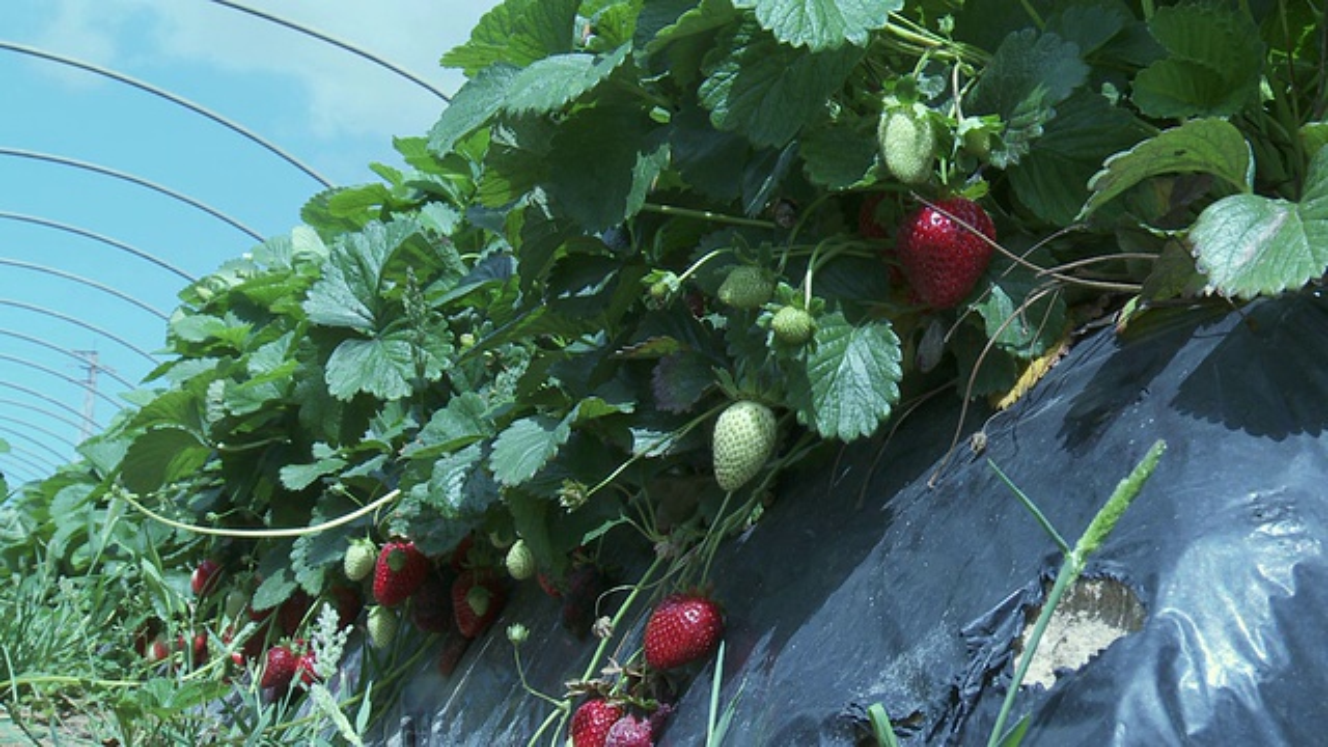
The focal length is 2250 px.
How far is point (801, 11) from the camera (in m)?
0.818
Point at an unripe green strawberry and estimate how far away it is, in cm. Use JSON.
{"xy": [741, 443], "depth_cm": 90.4}
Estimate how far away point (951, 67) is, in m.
0.904
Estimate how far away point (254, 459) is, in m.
1.642
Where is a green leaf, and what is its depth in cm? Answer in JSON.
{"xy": [1175, 160], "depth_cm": 77.4}
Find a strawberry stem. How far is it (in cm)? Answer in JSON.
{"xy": [258, 532], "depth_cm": 133.4}
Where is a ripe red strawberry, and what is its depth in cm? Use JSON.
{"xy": [945, 250], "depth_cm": 86.4}
